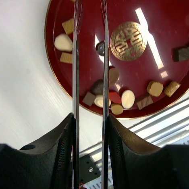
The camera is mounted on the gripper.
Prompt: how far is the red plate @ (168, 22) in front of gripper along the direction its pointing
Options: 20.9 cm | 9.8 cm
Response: 20.9 cm

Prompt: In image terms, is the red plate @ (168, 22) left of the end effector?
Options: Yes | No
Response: No

